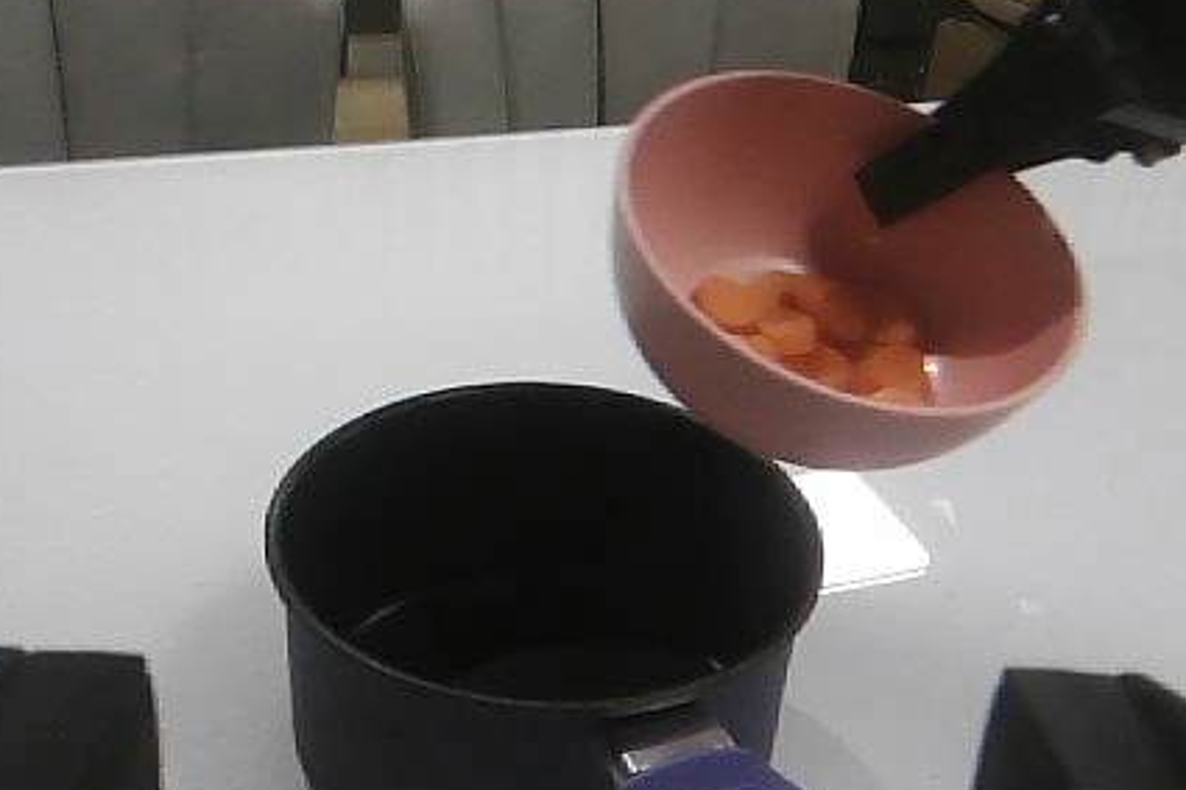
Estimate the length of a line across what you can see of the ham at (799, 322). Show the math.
Real size: about 7.0 cm
Opposite edges: (697, 287), (926, 367)
Size in the image = sqrt((926 - 697)^2 + (367 - 287)^2) = 243 px
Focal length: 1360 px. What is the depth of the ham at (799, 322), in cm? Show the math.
Distance = focal length * real size / size in the image = 1360 * 7.0 / 243 = 39.2 cm
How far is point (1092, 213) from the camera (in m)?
0.907
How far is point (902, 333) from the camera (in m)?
0.404
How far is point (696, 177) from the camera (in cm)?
40.3
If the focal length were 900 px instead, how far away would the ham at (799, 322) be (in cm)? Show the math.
Distance = focal length * real size / size in the image = 900 * 7.0 / 243 = 25.9 cm
